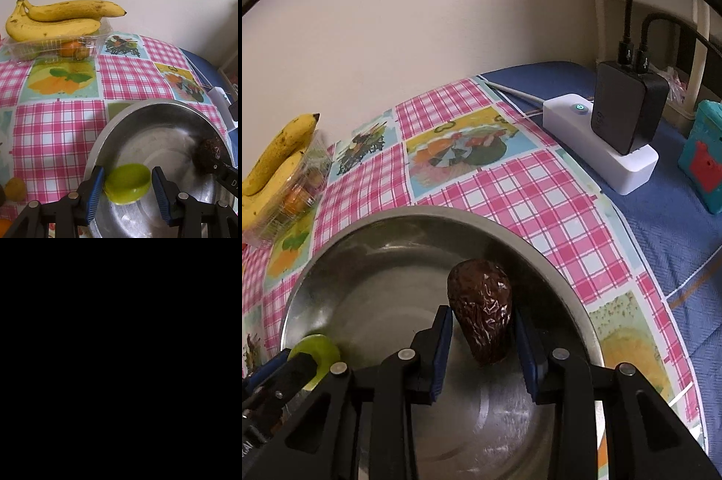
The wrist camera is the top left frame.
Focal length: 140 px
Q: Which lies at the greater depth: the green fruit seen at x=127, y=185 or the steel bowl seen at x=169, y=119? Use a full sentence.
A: Between the green fruit seen at x=127, y=185 and the steel bowl seen at x=169, y=119, the greater distance from the camera belongs to the steel bowl.
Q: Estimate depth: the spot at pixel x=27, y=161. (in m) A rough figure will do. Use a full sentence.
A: The image puts the spot at pixel x=27, y=161 at a depth of 0.13 m.
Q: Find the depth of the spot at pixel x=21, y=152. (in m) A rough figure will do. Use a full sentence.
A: Looking through the camera, the spot at pixel x=21, y=152 is about 0.13 m away.
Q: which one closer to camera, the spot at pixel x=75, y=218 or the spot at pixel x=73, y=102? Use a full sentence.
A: Of the spot at pixel x=75, y=218 and the spot at pixel x=73, y=102, the camera is closer to the spot at pixel x=75, y=218.
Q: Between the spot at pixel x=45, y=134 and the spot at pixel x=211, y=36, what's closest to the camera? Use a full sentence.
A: Of the spot at pixel x=45, y=134 and the spot at pixel x=211, y=36, the one in front from the camera's view is the spot at pixel x=45, y=134.
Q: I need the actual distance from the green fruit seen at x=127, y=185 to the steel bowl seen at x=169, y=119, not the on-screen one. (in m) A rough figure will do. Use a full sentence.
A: The estimated distance from the steel bowl seen at x=169, y=119 to the green fruit seen at x=127, y=185 is 0.12 m.
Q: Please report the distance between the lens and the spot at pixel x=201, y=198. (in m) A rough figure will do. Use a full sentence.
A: From where the picture was taken, the spot at pixel x=201, y=198 is about 0.16 m away.
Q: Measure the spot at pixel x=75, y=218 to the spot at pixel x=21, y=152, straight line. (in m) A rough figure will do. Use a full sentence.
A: The spot at pixel x=21, y=152 lies at a distance from the spot at pixel x=75, y=218 of about 0.12 m.
